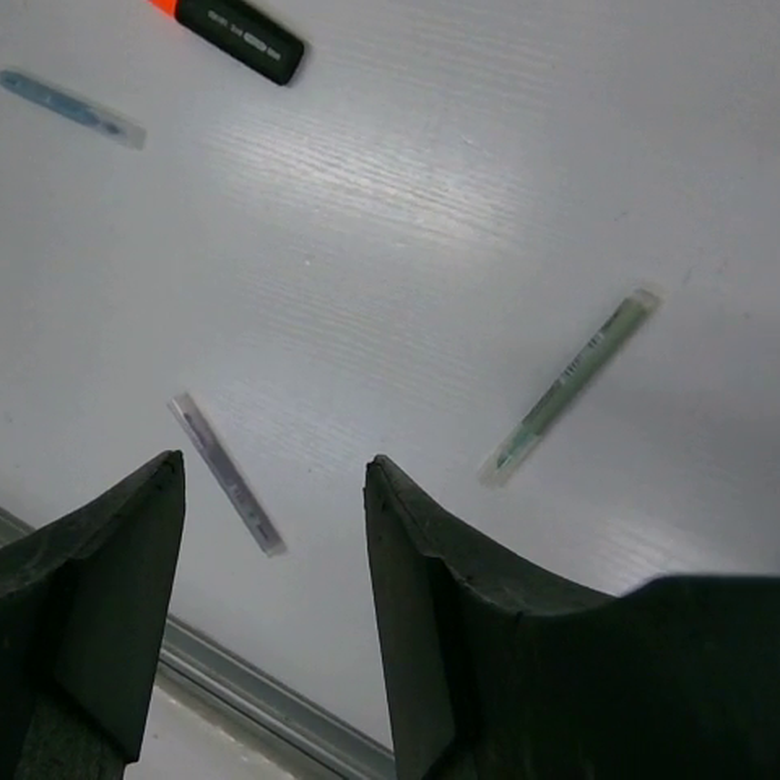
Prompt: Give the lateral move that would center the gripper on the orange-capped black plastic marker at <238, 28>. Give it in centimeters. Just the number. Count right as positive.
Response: -2.7

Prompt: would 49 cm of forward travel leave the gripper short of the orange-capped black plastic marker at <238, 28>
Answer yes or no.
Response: No

